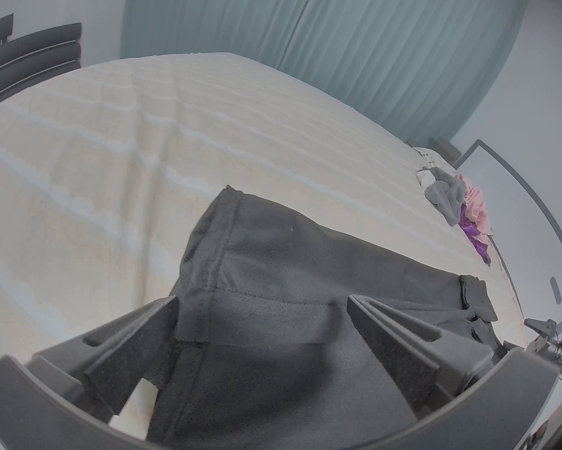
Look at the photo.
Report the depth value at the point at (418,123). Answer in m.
~1.331 m
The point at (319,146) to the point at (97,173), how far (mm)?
~337 mm
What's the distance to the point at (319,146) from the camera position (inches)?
~13.0 in
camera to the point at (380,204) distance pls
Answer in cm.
~29.7 cm
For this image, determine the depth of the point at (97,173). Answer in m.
~0.110 m
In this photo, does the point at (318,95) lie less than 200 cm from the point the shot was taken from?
yes
